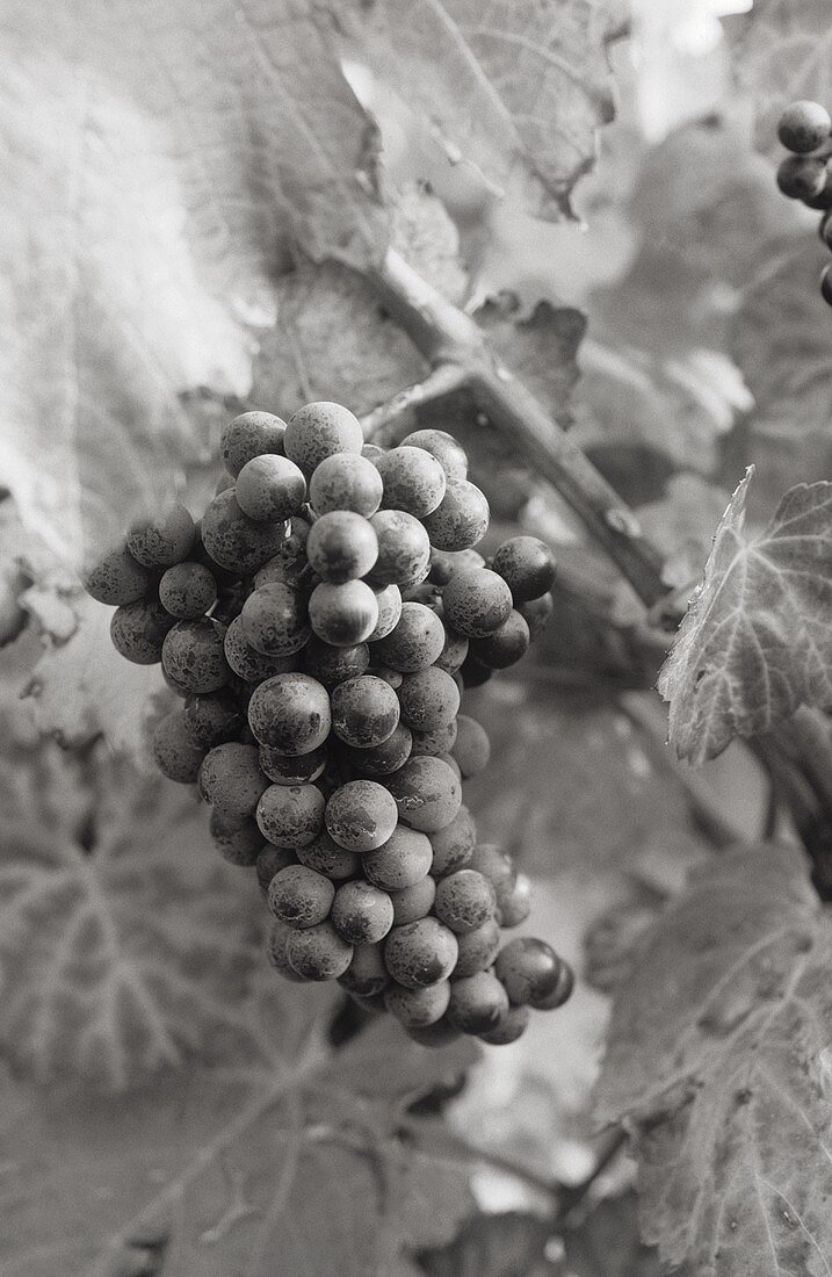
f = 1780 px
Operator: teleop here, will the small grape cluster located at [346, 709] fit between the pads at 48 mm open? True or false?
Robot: false
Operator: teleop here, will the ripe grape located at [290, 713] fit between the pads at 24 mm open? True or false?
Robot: true
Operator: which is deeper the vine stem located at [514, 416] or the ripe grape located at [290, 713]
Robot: That's the vine stem.
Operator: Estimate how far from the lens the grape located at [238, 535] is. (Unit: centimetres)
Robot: I'd say 28.6 cm.
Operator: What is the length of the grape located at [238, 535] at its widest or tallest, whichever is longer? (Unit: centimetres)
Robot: Around 1.3 cm, longest side.
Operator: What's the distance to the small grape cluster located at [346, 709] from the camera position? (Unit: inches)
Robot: Looks like 11.1 in.
